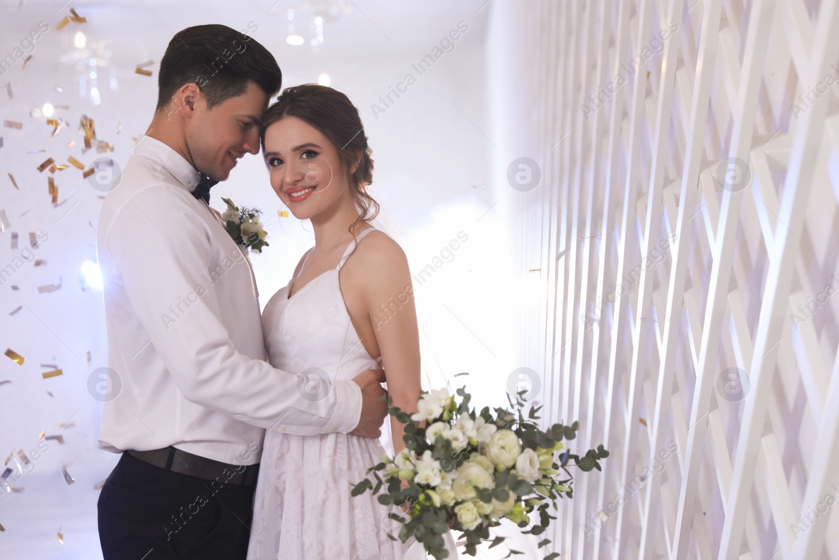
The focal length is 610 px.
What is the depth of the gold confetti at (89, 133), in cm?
456.2
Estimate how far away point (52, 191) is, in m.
4.555
